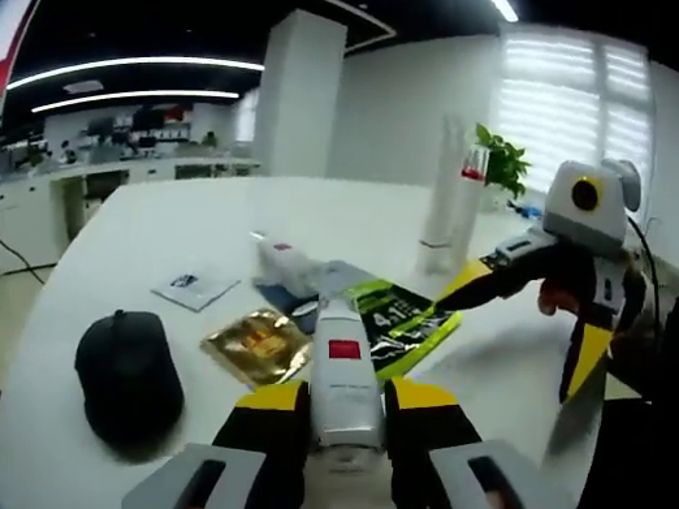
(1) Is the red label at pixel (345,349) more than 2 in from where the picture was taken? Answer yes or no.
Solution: Yes.
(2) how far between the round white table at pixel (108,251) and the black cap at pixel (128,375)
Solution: ~10.1 in.
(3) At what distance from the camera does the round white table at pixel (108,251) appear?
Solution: ~9.9 in.
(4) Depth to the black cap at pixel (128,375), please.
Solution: ~3.5 in.
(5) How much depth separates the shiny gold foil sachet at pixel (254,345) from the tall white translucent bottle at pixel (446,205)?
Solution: ~5.2 in.
